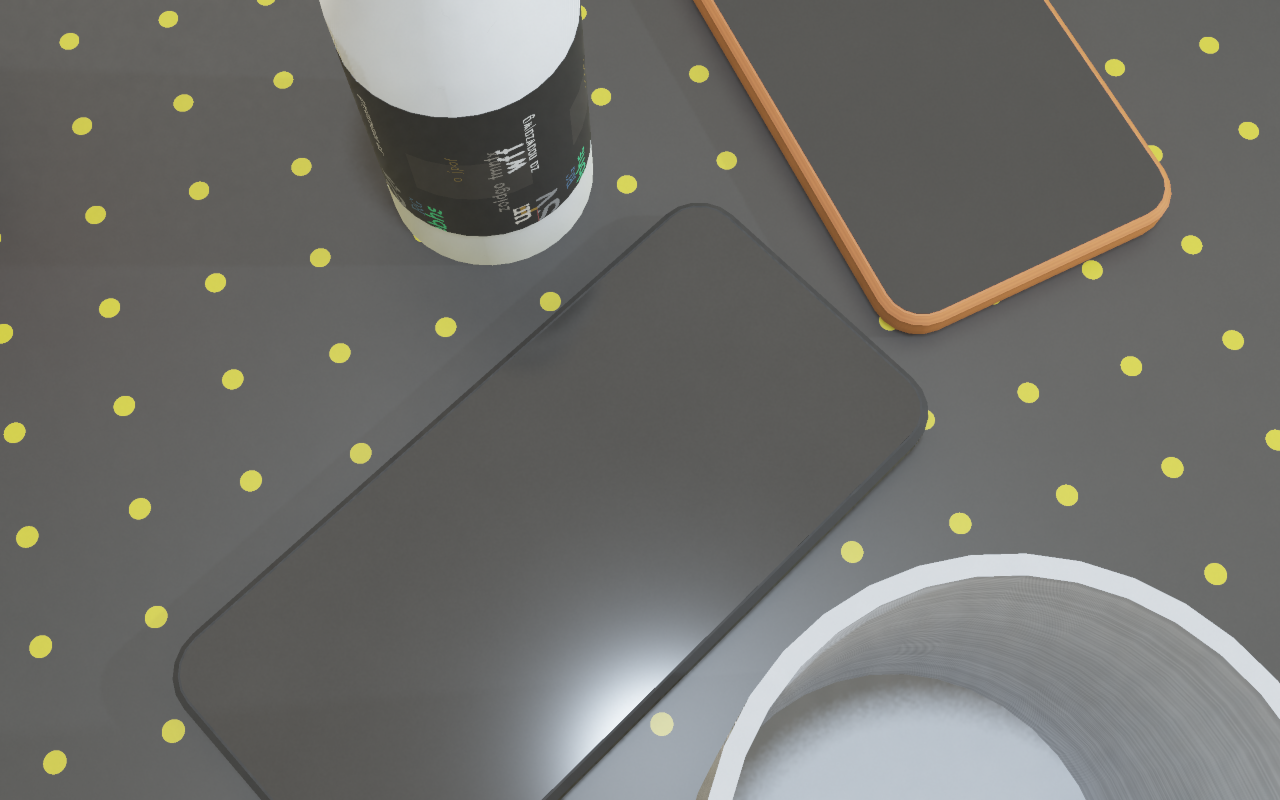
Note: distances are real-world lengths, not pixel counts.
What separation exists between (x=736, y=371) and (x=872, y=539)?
45 millimetres

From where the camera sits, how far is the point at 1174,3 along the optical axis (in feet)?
1.094

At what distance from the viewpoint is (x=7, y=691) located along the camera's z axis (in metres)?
0.282

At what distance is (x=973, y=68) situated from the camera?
318 mm

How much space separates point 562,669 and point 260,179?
134mm

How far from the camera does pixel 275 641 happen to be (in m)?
0.277

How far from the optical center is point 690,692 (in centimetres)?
28.1

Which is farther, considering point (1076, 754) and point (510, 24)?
point (1076, 754)

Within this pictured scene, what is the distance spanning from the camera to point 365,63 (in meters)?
0.243

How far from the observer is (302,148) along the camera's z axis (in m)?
0.322

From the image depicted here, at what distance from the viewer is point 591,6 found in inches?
13.15

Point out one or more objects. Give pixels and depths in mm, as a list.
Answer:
- phone (558,535): 283 mm

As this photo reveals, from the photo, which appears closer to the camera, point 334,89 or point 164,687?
point 164,687

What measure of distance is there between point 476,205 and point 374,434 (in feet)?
0.181

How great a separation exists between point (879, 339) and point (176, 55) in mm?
179

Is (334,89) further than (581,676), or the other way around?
(334,89)

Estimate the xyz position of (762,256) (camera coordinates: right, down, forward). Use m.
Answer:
(0.027, -0.031, 0.303)

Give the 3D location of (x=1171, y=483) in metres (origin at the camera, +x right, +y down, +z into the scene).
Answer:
(0.113, 0.018, 0.295)
